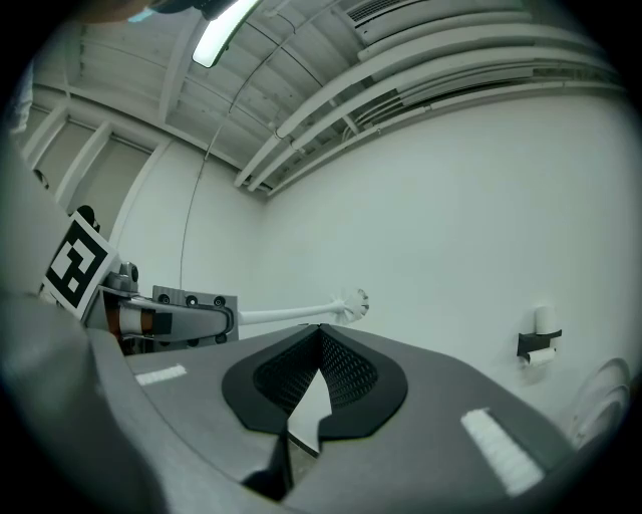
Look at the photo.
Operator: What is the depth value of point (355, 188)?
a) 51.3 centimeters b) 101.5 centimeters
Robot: b)
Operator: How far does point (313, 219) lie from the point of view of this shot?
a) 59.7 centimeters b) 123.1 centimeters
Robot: b)
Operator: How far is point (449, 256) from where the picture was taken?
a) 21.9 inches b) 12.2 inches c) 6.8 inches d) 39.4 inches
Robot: a)
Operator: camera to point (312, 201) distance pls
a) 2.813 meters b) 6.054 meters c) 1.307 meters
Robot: c)
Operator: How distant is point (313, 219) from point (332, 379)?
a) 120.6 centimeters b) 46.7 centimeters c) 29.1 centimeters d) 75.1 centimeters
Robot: a)
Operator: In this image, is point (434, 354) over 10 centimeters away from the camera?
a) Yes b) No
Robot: b)
